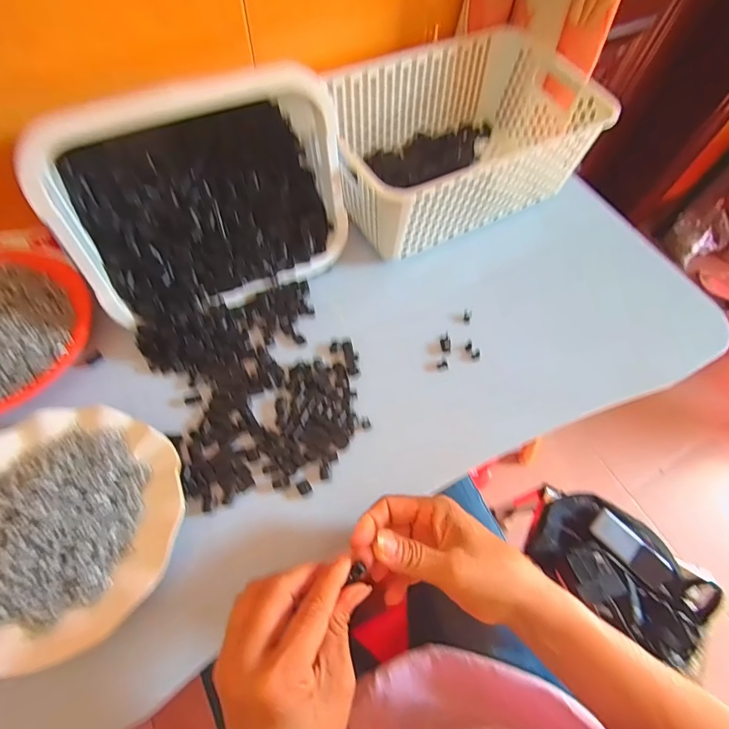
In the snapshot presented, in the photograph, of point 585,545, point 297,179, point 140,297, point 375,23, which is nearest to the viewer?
point 140,297

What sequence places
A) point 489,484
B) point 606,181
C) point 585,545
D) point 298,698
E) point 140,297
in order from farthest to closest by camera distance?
point 606,181
point 489,484
point 585,545
point 140,297
point 298,698

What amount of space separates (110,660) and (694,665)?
2.606 feet

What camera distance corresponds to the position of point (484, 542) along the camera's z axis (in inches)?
11.35

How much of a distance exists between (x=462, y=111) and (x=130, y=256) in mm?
474

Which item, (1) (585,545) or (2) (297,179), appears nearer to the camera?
(2) (297,179)

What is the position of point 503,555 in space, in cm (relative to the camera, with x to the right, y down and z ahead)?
(9.7, 13.2, 28.4)

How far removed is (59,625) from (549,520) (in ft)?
2.202

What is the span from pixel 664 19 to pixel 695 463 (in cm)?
130.6

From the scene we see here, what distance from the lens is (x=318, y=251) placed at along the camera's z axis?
0.455 meters

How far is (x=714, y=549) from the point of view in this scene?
137.4 cm

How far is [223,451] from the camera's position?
0.372 metres

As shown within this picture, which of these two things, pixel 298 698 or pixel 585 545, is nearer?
pixel 298 698

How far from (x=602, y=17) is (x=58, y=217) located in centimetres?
58.1

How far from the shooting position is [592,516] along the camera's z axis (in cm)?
68.9

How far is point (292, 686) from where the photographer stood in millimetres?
209

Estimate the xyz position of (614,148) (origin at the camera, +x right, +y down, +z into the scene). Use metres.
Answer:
(0.770, -0.665, 1.263)

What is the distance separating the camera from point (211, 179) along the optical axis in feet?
1.311

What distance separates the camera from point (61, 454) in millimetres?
336

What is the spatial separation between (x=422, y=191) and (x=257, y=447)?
28.9cm

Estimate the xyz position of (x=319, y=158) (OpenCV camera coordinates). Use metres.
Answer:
(-0.044, -0.204, 0.407)

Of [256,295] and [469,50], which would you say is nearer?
[256,295]

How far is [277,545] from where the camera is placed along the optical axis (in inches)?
13.75
